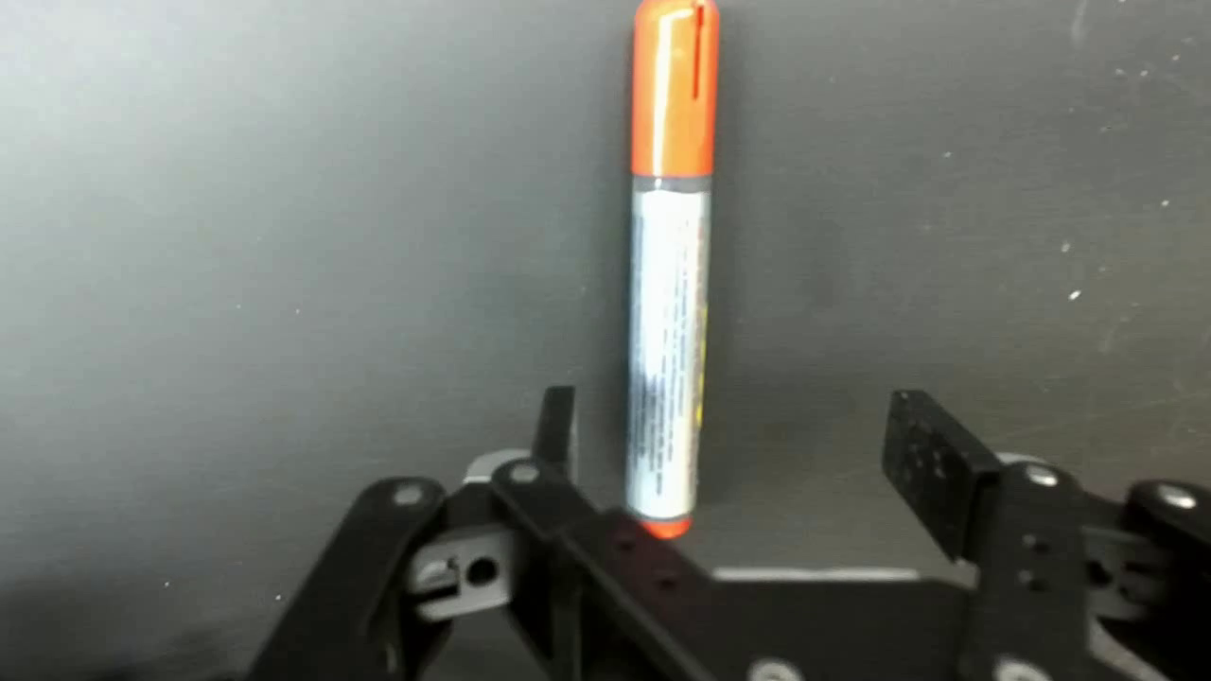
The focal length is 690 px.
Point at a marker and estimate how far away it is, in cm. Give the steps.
Pixel: (666, 332)
Edge pixels: (630, 267), (708, 270)
Apparent size = √((708 − 630)² + (270 − 267)²) = 78 px
Real size ≈ 1.8 cm
Depth = focal length × real size / apparent size = 690 × 1.8 / 78 = 15.9 cm
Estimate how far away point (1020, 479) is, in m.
0.119
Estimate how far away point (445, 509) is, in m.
0.115
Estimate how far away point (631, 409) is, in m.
0.176
